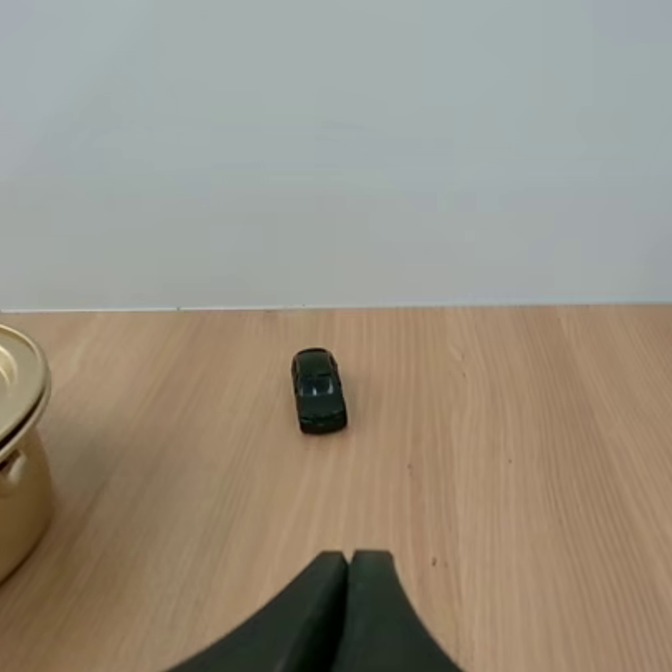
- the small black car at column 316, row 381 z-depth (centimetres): 37
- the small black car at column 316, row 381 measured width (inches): 1
